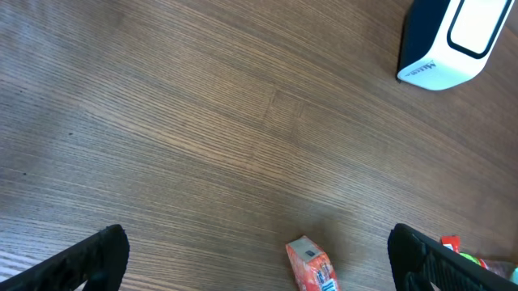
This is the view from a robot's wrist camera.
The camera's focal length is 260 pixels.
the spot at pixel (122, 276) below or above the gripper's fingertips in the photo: below
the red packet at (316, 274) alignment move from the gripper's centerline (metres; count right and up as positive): 0.05, -0.14
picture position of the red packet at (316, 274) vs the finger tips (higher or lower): lower
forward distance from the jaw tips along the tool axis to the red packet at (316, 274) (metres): 0.10
